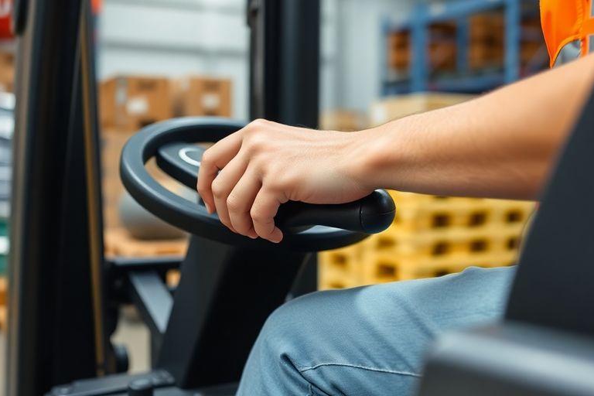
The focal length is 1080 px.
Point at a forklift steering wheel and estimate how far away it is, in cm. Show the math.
Location: (206, 224)
Edge pixels: (122, 155), (384, 229)
Size in pixels = √((384 − 122)² + (229 − 155)²) = 272 px
True size ≈ 31.0 cm
Depth = focal length × true size ÷ size in pixels = 1080 × 31.0 ÷ 272 = 123.1 cm
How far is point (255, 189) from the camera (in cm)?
107.6
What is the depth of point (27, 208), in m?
1.514
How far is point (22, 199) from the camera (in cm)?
152.2
